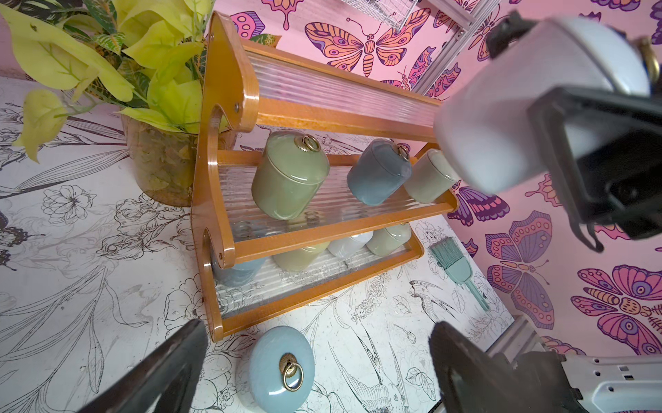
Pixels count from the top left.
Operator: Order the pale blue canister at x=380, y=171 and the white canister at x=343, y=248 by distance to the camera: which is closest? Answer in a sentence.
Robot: Weighing the pale blue canister at x=380, y=171 against the white canister at x=343, y=248 for camera distance, the nearer is the pale blue canister.
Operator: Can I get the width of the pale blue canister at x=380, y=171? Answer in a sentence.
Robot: Measured across, the pale blue canister at x=380, y=171 comes to 9.8 cm.
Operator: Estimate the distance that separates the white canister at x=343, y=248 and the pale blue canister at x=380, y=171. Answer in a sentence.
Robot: The pale blue canister at x=380, y=171 lies at a distance from the white canister at x=343, y=248 of about 17.2 cm.
